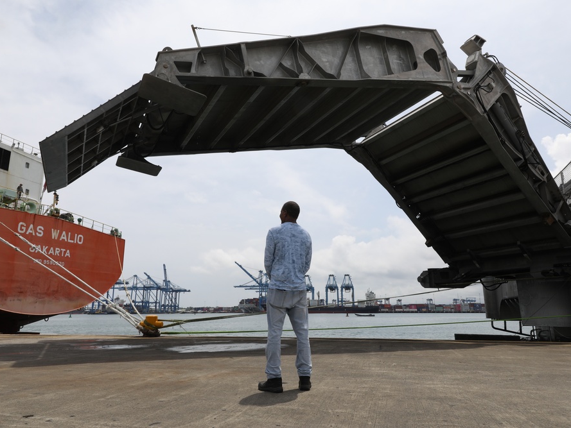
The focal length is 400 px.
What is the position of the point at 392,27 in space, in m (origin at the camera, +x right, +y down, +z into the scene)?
(2.52, -4.39, 9.40)

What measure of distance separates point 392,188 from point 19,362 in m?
10.3

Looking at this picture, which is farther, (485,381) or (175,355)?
(175,355)

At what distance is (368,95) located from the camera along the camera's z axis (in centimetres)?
970

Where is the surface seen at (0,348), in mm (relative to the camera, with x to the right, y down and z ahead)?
(-5000, 2364, 6956)

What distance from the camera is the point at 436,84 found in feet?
29.6

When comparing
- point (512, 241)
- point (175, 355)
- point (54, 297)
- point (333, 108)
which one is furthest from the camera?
point (54, 297)

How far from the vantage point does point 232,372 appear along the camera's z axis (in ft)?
14.6

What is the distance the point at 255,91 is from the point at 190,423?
25.8 ft

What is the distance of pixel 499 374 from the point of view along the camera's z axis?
4.48m

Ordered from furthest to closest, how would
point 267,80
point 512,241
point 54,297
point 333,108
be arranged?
point 54,297 > point 512,241 > point 333,108 > point 267,80

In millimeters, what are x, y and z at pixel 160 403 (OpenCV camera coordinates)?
(-907, 1379, 2901)

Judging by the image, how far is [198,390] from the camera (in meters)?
3.39

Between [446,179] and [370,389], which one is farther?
[446,179]

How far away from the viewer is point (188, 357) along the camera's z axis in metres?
6.01

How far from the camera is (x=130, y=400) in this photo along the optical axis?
2.97 metres

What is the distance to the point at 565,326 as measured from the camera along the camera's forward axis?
12955mm

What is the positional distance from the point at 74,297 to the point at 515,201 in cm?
1734

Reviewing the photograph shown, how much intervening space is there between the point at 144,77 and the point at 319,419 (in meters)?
7.10

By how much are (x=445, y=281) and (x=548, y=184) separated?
493cm

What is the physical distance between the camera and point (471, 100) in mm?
9303

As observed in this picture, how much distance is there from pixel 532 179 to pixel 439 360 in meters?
7.09

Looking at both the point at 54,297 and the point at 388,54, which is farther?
the point at 54,297
